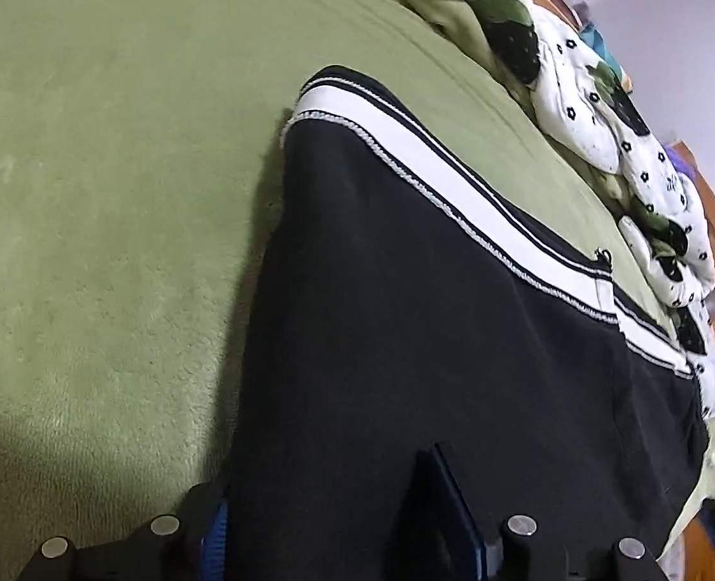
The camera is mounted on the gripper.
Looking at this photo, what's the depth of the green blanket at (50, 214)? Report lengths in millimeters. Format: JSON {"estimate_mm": 100}
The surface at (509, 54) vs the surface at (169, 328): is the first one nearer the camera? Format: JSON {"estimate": false}
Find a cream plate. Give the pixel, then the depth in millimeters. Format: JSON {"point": null, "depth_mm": null}
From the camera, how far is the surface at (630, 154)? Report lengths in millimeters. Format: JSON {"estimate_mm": 685}
